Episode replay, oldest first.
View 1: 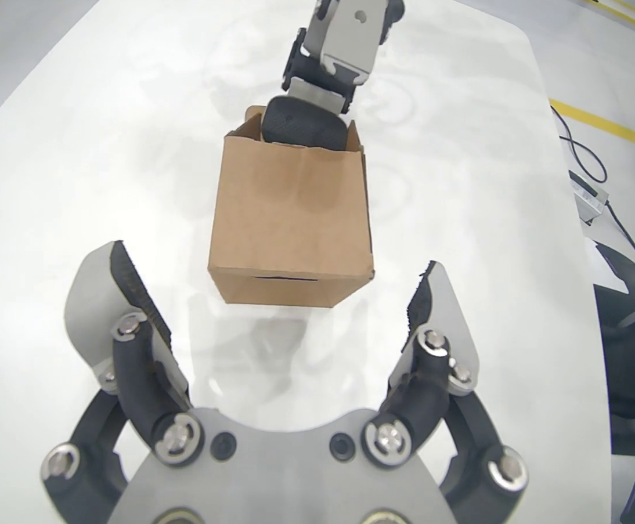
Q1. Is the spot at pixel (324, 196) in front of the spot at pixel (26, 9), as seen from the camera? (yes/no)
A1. Yes.

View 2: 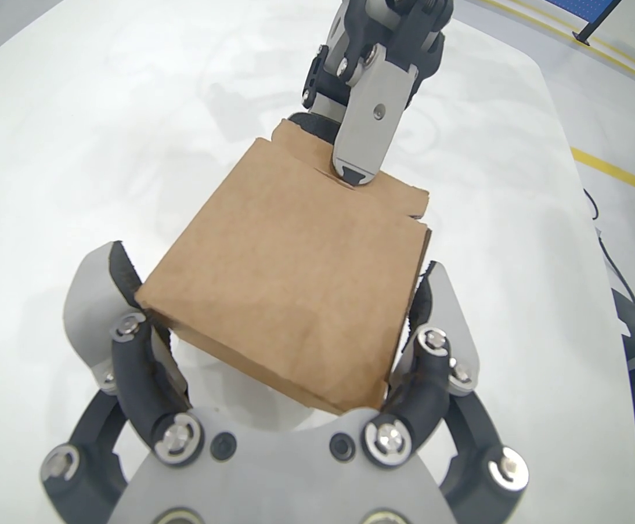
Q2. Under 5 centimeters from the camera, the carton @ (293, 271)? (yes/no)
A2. No.

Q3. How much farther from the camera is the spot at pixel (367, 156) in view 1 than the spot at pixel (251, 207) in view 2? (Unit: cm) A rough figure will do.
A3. 17 centimeters.

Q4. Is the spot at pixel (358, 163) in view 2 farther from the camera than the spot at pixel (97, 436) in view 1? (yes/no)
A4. Yes.

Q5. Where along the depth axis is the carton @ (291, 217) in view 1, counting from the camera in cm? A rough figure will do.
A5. 14 centimeters.

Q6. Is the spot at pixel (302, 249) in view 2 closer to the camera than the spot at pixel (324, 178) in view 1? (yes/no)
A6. Yes.

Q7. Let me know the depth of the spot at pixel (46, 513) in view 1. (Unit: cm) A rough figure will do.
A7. 13 centimeters.

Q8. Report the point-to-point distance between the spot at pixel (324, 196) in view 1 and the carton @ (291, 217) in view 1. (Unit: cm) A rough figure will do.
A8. 2 centimeters.

